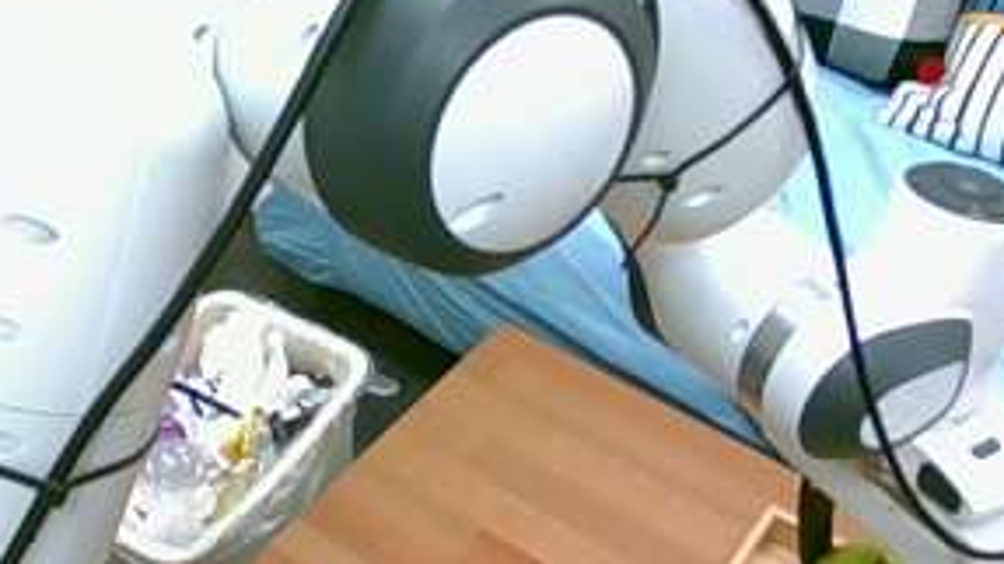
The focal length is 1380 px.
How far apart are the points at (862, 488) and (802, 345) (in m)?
0.209
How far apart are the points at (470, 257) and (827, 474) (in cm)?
55.4
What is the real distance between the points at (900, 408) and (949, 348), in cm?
3.8
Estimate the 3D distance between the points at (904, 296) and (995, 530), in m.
0.172
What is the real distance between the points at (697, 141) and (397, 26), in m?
0.186
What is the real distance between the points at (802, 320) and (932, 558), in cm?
21.8
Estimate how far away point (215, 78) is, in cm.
42.3
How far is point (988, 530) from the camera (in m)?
0.775
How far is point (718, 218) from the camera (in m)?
0.541
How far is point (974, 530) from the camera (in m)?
0.774
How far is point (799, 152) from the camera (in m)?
0.535
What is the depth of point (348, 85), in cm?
36.8
